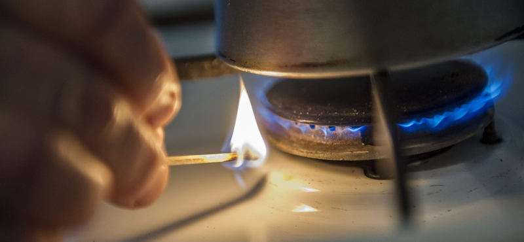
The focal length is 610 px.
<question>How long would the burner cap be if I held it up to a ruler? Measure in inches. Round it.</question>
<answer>Best guess, 3 inches.</answer>
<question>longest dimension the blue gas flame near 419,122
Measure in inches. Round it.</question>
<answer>Looks like 3 inches.</answer>
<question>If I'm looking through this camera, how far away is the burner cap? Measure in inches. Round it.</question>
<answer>Depth: 8 inches.</answer>
